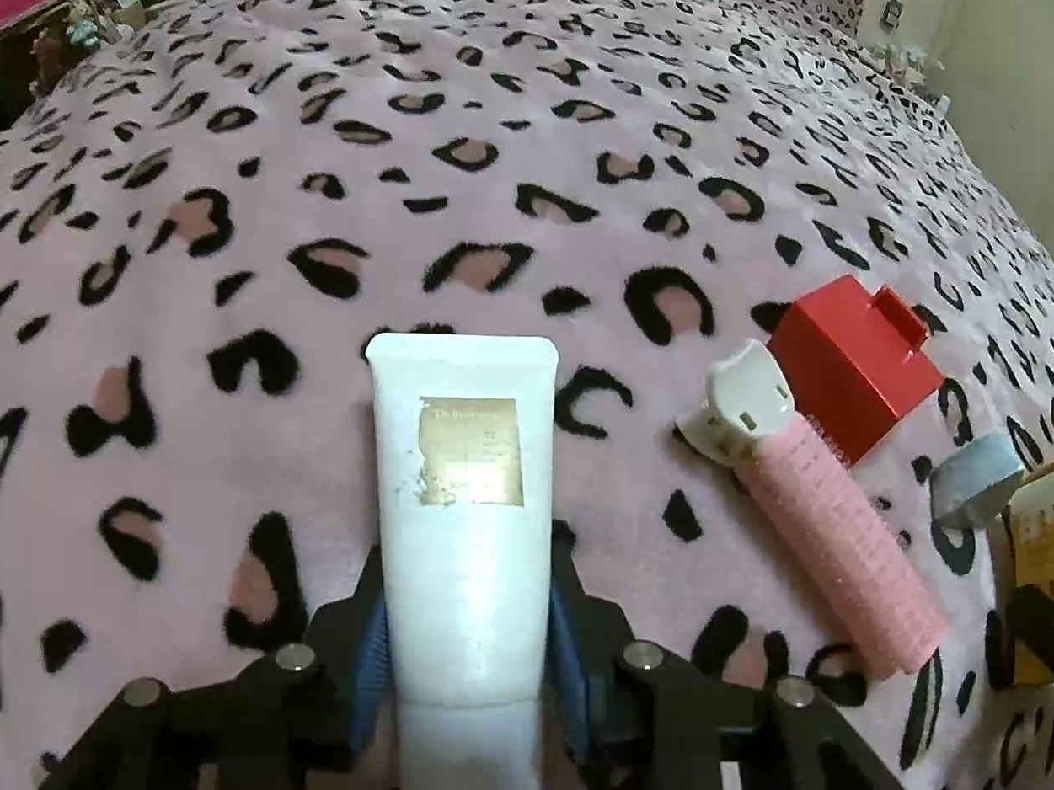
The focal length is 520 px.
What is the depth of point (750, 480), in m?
0.124
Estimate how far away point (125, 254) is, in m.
0.165
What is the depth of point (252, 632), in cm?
10.8
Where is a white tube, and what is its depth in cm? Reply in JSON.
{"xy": [462, 406], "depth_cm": 10.8}
